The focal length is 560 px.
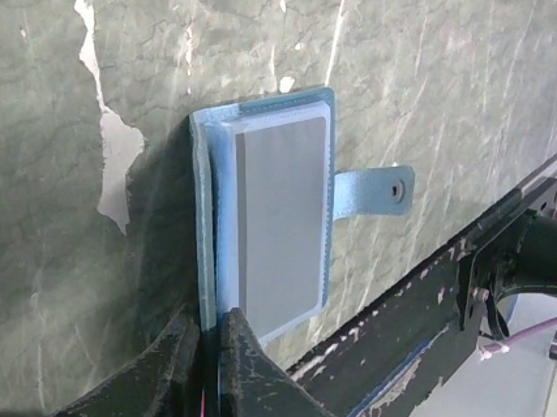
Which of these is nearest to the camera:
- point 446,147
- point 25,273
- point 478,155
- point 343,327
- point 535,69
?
point 25,273

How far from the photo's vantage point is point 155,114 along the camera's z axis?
0.583 ft

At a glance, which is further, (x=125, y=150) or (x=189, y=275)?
(x=189, y=275)

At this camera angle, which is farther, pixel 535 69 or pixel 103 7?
pixel 535 69

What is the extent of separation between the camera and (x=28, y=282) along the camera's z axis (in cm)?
15.4

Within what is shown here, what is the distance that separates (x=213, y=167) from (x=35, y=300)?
7.1 cm

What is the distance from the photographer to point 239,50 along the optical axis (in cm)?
20.1

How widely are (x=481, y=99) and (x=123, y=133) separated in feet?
0.919

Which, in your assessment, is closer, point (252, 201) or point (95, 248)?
point (95, 248)

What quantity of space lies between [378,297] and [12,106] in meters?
0.248

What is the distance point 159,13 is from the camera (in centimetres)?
17.1

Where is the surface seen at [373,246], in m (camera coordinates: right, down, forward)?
(0.051, 0.021, 0.311)

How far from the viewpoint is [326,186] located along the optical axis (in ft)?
0.758

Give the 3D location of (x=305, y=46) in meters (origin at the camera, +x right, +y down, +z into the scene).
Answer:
(0.010, -0.064, 0.229)

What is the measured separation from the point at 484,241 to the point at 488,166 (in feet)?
0.185

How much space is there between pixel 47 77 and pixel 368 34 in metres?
0.158

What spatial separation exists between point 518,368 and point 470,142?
1.260ft

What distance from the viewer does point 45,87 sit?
147mm

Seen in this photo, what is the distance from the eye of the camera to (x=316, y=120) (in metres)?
0.219

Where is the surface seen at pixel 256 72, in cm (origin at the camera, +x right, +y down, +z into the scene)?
(-0.9, -4.9, 21.0)

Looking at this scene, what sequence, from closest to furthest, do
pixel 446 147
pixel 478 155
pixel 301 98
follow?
pixel 301 98 < pixel 446 147 < pixel 478 155

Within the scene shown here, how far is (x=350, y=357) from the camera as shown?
31.7 cm

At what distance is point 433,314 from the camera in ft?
1.308
